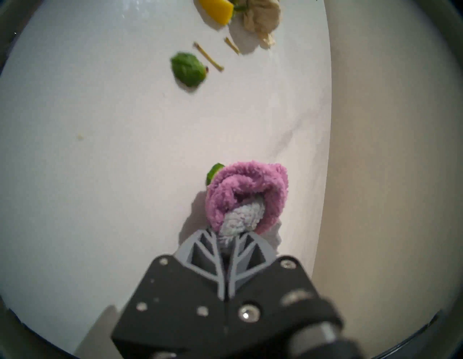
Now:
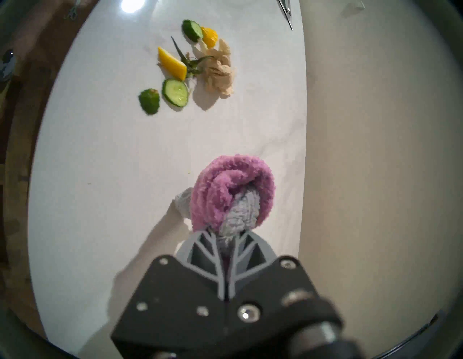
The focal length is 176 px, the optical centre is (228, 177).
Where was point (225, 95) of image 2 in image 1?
[266, 44]
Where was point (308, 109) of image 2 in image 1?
[333, 85]
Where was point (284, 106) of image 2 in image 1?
[316, 75]
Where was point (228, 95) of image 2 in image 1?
[268, 45]
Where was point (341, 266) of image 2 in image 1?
[360, 255]
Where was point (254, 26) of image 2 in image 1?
out of view
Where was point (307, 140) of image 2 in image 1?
[331, 119]
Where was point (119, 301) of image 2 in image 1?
hidden
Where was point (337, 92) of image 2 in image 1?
[364, 69]
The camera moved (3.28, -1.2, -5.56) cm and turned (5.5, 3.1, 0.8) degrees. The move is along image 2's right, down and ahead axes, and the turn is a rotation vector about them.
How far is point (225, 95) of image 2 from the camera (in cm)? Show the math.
Match in image 1: (266, 44)
Lens distortion: too large to triangulate
Depth ~ 25.0 cm
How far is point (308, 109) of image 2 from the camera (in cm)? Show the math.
Match in image 1: (333, 85)
Lens distortion: too large to triangulate
Depth ~ 94.1 cm
